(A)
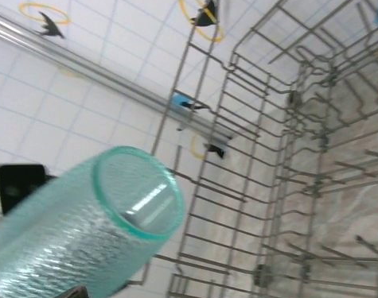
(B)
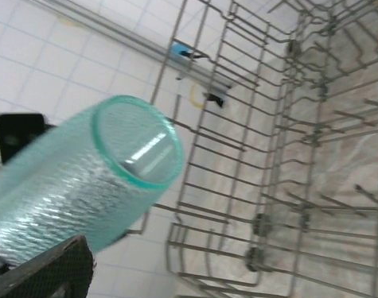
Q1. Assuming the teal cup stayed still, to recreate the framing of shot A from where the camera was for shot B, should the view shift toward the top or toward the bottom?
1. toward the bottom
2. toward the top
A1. 2. toward the top

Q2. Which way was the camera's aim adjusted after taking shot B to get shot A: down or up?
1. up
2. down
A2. 1. up

